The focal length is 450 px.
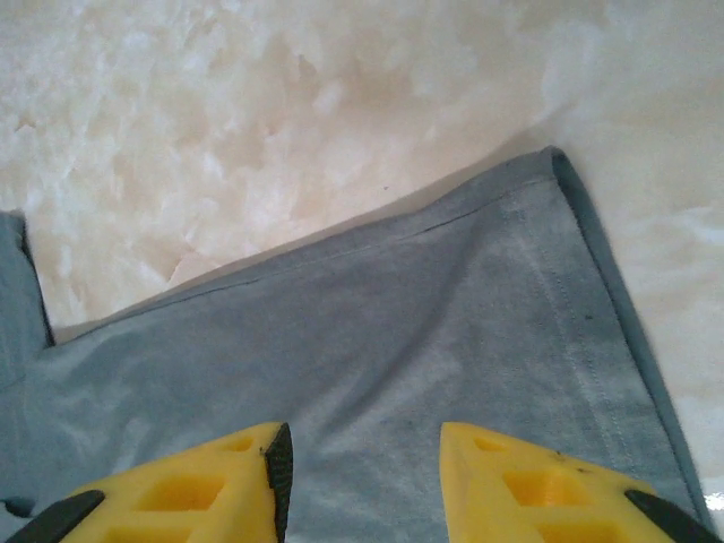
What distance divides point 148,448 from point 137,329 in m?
0.083

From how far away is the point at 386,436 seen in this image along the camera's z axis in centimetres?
21.8

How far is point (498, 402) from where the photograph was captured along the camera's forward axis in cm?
19.2

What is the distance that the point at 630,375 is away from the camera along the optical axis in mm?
168

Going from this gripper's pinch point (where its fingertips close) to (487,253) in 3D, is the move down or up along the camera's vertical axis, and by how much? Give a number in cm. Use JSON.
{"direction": "up", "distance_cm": 4.5}

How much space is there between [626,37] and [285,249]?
0.552ft

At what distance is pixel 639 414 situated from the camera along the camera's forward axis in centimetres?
16.8

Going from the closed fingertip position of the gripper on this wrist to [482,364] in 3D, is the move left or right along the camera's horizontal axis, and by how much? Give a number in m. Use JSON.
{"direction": "right", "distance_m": 0.051}

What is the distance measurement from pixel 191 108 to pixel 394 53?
122 mm

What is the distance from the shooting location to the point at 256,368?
250 mm

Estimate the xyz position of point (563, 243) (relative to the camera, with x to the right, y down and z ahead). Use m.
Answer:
(0.078, -0.013, 0.172)

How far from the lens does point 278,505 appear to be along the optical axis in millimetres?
84

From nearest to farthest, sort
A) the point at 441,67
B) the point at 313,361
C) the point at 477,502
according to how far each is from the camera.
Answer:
1. the point at 477,502
2. the point at 441,67
3. the point at 313,361

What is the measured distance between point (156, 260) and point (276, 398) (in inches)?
4.53

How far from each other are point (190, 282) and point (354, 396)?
0.121 m

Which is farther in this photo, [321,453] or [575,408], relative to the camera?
[321,453]

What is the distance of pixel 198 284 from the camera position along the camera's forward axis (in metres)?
0.262

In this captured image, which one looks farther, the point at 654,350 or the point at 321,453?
the point at 321,453

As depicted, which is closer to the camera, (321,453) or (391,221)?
(391,221)

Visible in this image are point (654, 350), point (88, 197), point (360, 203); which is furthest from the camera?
point (88, 197)

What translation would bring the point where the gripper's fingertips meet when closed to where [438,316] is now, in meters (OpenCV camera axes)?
(0.033, -0.018, 0.105)

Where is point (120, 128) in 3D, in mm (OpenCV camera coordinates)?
(-151, -92, 275)

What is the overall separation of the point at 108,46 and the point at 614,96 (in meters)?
0.282

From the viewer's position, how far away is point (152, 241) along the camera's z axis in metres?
0.275

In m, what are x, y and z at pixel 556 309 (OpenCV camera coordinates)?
(0.077, 0.013, 0.177)

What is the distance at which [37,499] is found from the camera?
37.6 cm

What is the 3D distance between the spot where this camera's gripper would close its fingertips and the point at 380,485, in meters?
0.148
